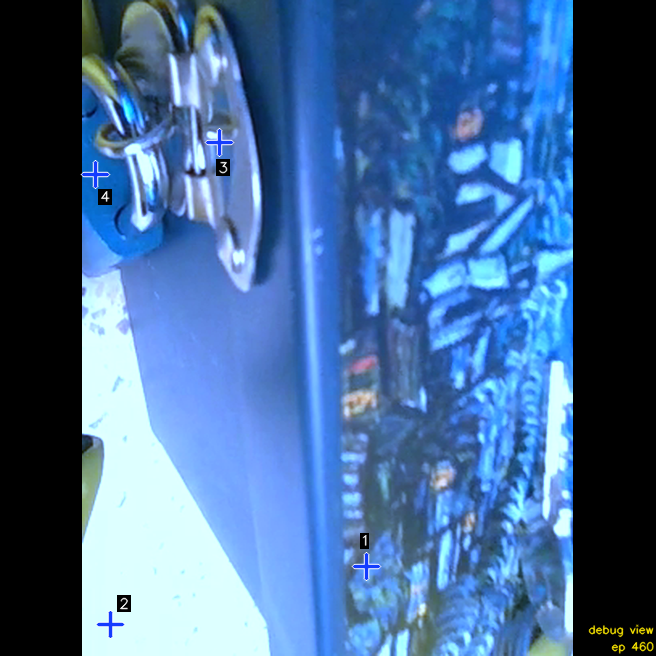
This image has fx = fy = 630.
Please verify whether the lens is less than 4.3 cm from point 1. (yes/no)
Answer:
No
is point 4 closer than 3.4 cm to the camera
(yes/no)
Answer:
No
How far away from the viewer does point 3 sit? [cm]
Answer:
~5.1 cm
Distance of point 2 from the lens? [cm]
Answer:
~15.4 cm
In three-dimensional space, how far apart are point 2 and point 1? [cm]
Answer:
~11.3 cm
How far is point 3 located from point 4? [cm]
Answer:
~2.9 cm
